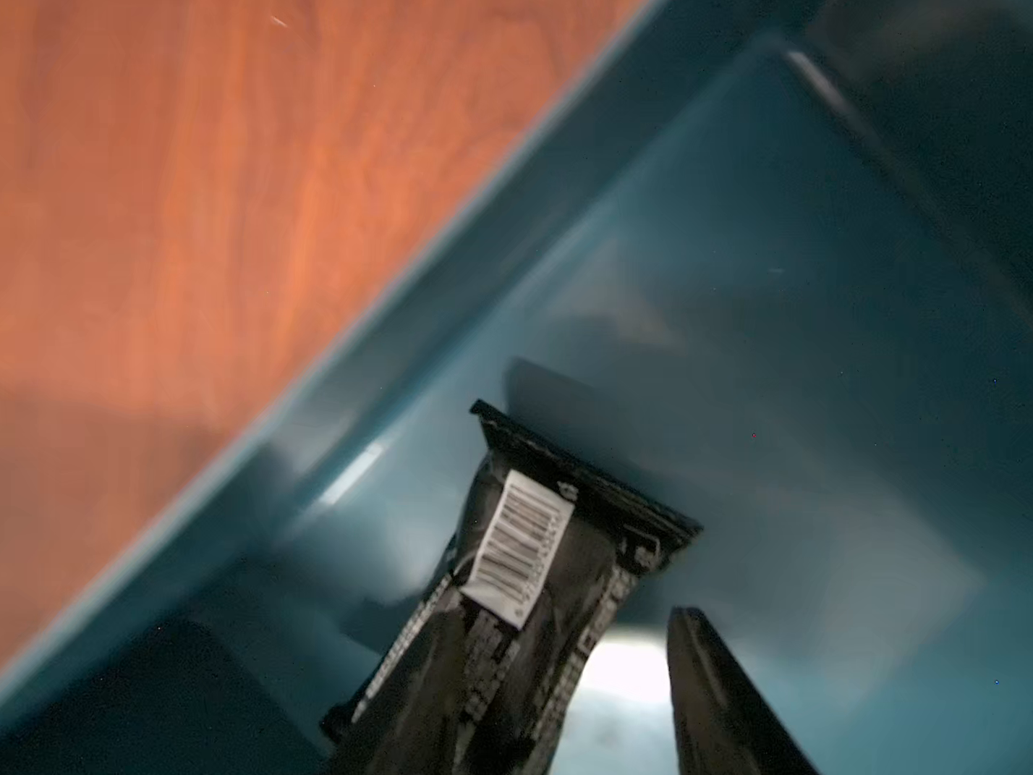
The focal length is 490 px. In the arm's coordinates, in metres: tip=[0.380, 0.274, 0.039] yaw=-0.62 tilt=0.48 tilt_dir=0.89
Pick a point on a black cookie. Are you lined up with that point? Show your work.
Black cookie: at (524, 577)
Where the gripper would land: (579, 645)
Gap right in the image ≈ -0.011 m
Gap up in the image ≈ 0.013 m
Image right, in the arm's axes = (cos(yaw), sin(yaw)) = (cos(-0.62), sin(-0.62)) = (0.814, -0.581)
Image up, in the arm's axes = (-sin(yaw), cos(yaw)) = (0.581, 0.814)
Move = gap right * image right + gap up * image up = -0.011 * (0.814, -0.581) + 0.013 * (0.581, 0.814) = (-0.001, 0.017) m
Target = tip + move = (0.380, 0.274) + (-0.001, 0.017) = (0.379, 0.291) m
Distance to move = sqrt((-0.001)^2 + 0.017^2) = 0.017 m
Lined up (within 0.02 m)? 0.017 < 0.02, so yes
